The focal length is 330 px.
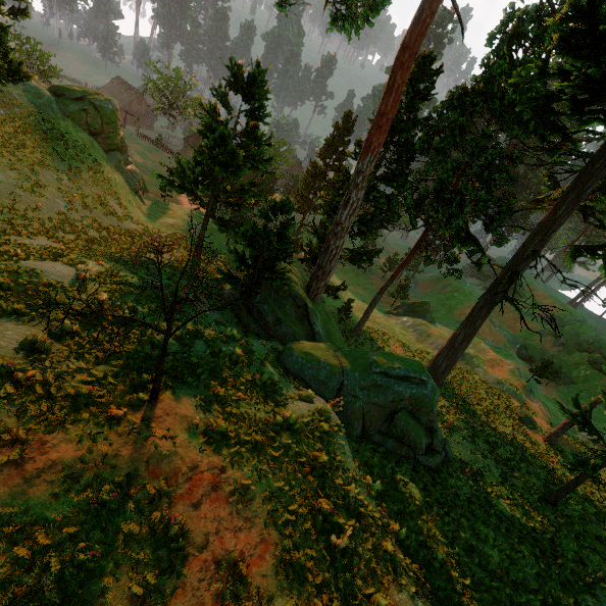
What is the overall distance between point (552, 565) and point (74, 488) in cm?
1700

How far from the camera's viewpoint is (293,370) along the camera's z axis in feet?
51.6

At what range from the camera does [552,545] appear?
1433cm

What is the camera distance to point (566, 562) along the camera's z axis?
45.0 feet

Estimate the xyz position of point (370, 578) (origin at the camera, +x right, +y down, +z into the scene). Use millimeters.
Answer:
(1695, 6837, 8194)

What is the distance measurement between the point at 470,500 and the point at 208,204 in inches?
1062

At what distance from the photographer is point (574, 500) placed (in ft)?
60.1

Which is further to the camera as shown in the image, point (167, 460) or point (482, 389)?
point (482, 389)

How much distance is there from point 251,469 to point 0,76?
1173 inches

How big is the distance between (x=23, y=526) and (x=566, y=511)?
2316 centimetres

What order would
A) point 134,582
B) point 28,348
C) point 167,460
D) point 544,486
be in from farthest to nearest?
point 544,486 → point 28,348 → point 167,460 → point 134,582

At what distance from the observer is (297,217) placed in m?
73.8

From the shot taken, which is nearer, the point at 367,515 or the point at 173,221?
the point at 367,515

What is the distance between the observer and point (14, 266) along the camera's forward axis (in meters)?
11.9

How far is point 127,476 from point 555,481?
2341cm

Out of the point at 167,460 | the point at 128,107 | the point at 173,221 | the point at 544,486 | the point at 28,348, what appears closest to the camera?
the point at 167,460

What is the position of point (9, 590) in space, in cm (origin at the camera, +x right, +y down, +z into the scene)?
(-458, 449, 529)

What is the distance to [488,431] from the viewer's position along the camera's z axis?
23977 mm

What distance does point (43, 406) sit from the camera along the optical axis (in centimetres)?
758

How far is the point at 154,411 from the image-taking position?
883 cm

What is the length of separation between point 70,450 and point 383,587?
8017mm

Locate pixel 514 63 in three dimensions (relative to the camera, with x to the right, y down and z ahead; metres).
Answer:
(13.56, -15.30, 20.32)

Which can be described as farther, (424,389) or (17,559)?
(424,389)
